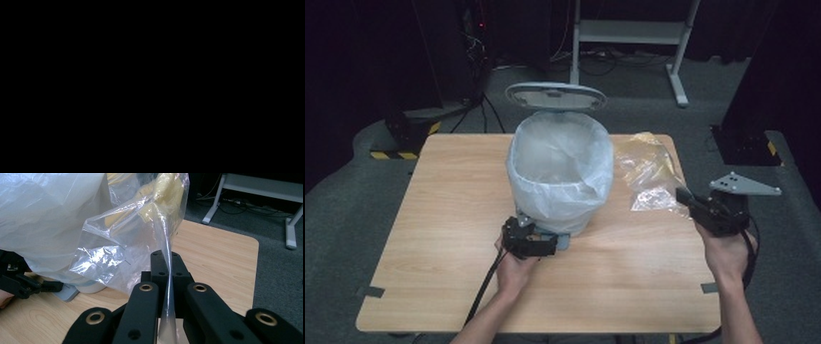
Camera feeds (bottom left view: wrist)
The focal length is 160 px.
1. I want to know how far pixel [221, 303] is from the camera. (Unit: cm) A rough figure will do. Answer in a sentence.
From the lens, pixel [221, 303] is about 6cm away.
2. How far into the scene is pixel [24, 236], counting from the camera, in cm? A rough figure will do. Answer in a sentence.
The depth of pixel [24, 236] is 19cm.
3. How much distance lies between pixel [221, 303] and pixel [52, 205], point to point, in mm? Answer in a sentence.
Pixel [221, 303] and pixel [52, 205] sit about 193mm from each other.
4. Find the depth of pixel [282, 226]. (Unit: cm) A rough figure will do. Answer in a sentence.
In this image, the depth of pixel [282, 226] is roughly 154cm.
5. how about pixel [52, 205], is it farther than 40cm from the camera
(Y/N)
N.
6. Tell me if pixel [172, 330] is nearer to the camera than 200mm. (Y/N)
Y.
